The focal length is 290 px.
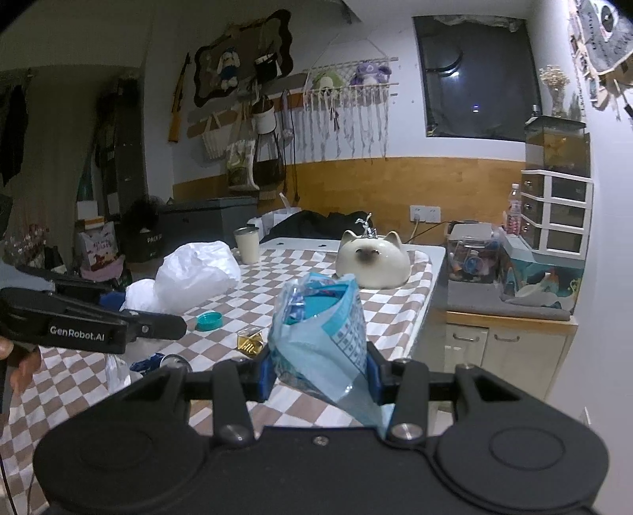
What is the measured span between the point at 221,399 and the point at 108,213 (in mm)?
2795

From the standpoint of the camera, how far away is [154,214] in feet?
6.648

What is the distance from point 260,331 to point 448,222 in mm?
1272

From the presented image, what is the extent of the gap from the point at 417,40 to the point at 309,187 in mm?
1144

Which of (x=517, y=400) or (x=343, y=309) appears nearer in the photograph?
(x=517, y=400)

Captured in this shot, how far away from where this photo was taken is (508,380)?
3.200ft

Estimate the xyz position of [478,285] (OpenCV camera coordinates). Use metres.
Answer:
(0.639, 0.044, 1.099)

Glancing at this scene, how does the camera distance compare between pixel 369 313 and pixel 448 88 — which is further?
pixel 448 88

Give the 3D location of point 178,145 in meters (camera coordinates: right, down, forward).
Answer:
(-1.269, -1.129, 2.178)

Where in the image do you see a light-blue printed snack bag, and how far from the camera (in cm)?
[321, 337], 11.2 cm

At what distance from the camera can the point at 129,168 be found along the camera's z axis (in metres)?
1.944

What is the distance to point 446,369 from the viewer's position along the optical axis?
1.076 metres

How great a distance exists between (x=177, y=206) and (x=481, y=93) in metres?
2.032

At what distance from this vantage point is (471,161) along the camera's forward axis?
4.285 ft

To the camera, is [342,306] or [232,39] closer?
[342,306]

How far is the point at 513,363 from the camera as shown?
94.5 cm

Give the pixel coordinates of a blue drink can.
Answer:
(162,363)

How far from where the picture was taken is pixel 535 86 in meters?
1.041

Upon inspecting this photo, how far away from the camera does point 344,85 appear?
1416 millimetres
